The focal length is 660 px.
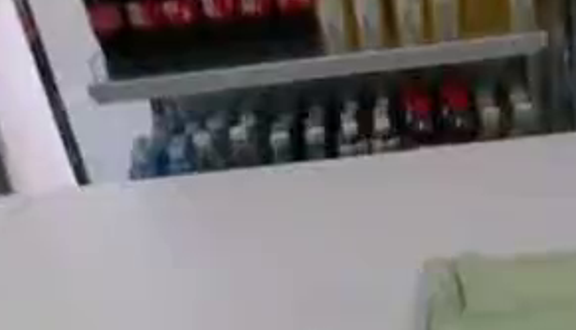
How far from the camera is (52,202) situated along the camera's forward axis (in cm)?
64.3

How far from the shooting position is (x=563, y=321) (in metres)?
0.339

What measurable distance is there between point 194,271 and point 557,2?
939 mm

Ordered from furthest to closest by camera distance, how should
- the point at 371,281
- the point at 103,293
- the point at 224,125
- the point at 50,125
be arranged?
the point at 50,125, the point at 224,125, the point at 103,293, the point at 371,281

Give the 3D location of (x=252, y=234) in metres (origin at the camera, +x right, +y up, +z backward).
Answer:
(-0.025, -0.053, -0.509)

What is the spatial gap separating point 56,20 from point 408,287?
5.327 ft

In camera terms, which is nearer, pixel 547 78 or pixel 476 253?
pixel 476 253

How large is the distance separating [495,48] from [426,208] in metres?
0.820

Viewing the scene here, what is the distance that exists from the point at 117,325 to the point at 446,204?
0.795 ft

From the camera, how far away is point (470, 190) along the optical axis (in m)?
0.501

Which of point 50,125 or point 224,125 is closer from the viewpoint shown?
point 224,125

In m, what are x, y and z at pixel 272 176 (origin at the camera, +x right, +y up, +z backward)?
(-0.011, -0.011, -0.602)

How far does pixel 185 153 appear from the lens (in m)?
1.397

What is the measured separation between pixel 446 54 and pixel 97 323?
0.948 meters

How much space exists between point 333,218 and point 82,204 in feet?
0.799

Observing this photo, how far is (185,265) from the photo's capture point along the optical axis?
485 millimetres

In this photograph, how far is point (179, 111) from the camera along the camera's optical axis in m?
1.606

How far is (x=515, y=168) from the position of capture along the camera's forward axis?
20.47 inches

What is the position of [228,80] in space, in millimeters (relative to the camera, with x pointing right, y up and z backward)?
(-105, 160, -1300)

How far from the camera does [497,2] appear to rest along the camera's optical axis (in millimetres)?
1212

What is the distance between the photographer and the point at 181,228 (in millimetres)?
540

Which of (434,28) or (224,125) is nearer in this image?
(434,28)

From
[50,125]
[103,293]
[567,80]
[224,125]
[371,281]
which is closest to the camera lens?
[371,281]
